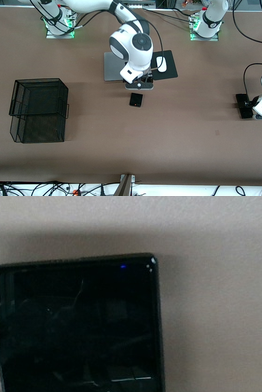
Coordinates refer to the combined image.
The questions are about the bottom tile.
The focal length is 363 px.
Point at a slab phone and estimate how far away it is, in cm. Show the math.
Position in the image: (82, 386)
Edges: (2, 390), (164, 379)
Apparent size = √((164 - 2)² + (390 - 379)²) = 162 px
Physical size ≈ 6.5 cm
Depth = focal length · physical size / apparent size = 363 · 6.5 / 162 = 14.6 cm
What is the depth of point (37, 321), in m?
0.14
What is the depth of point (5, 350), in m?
0.14
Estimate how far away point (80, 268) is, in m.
0.13
